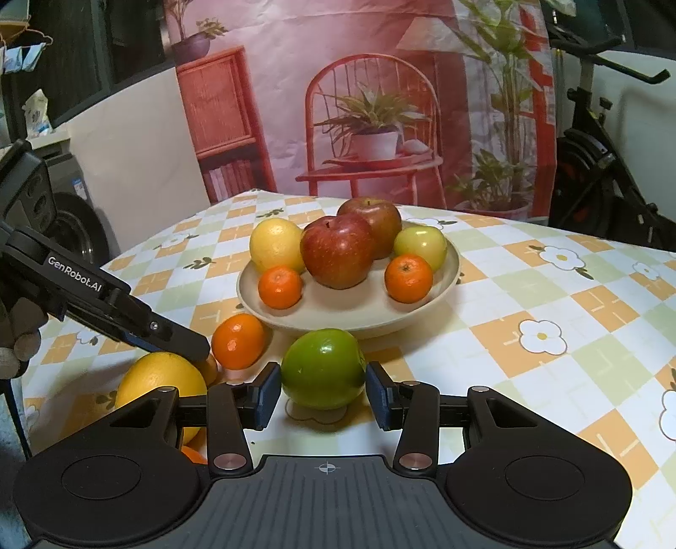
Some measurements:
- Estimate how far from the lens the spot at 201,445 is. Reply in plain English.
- Somewhere near 15.4 centimeters.
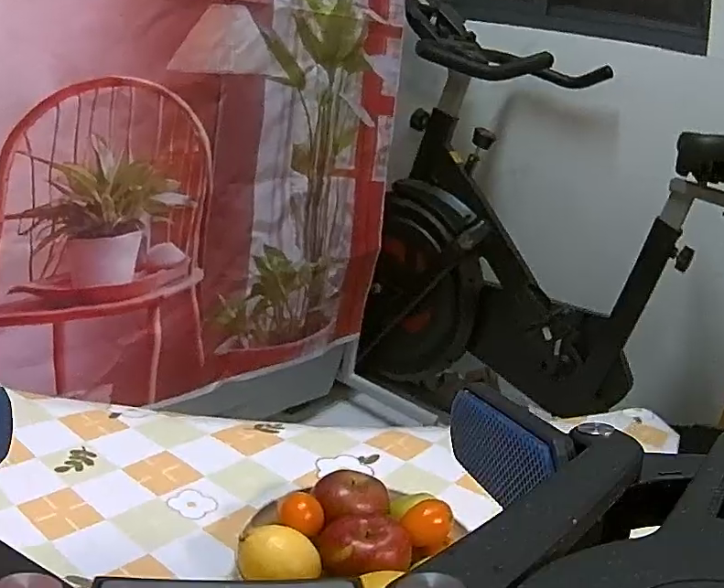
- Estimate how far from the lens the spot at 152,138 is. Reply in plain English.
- Somewhere near 102.5 centimeters.
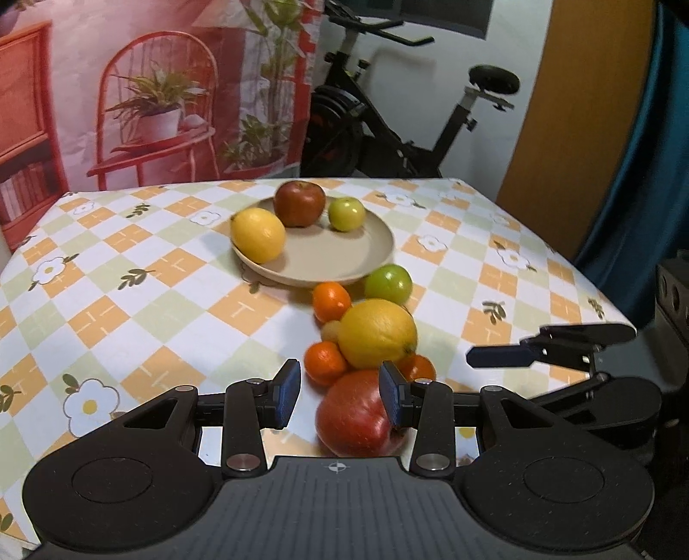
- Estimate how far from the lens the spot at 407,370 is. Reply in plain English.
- Somewhere near 23.1 centimeters.
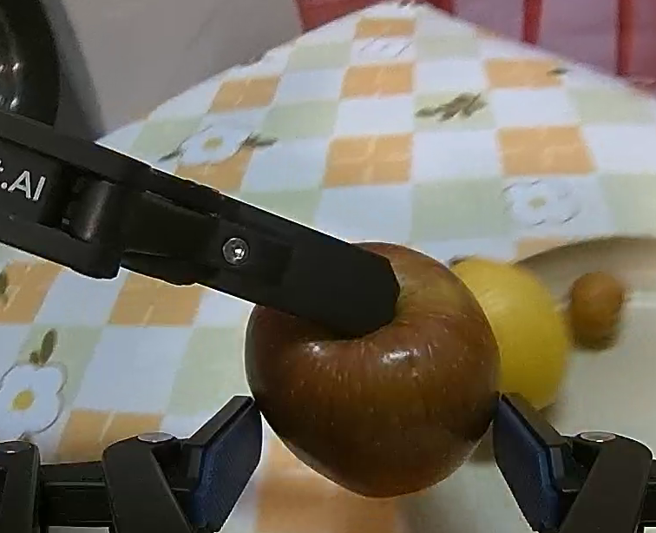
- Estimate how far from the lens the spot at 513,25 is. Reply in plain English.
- Somewhere near 79.5 centimeters.
